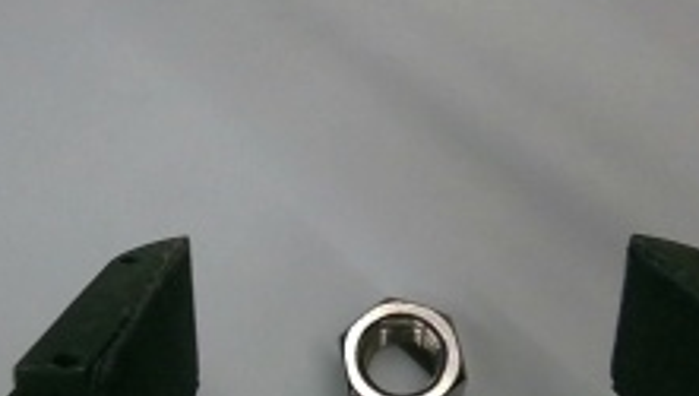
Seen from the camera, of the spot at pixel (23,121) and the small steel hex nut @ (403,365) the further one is the spot at pixel (23,121).
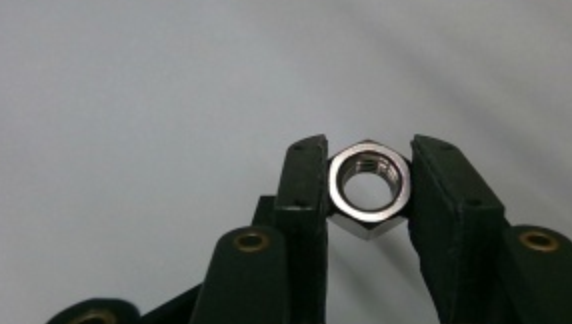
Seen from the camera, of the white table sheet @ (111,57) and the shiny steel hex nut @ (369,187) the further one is the white table sheet.
